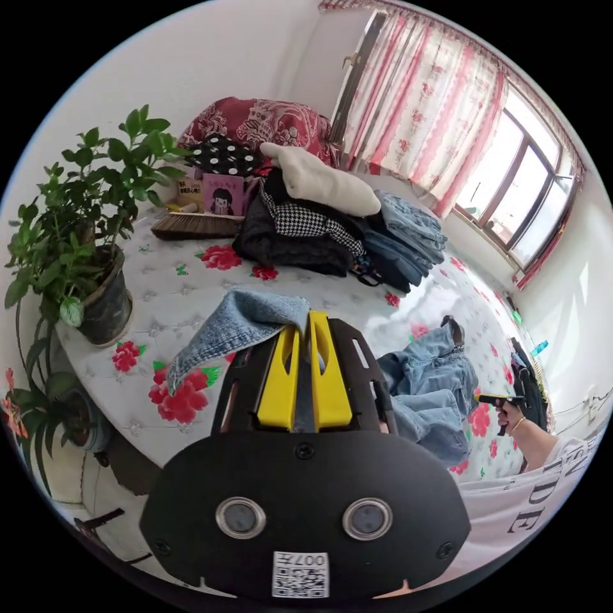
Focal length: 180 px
Q: If you stretched a string from the point at x=253, y=241 straight to the point at x=239, y=426, how long would it be?
A: 0.568 m.
Q: Please report the distance between the lens and the point at x=430, y=235.
A: 0.599 m.
Q: How much deeper does the point at x=416, y=168 sit in the image than the point at x=267, y=215?
A: 0.699 m.
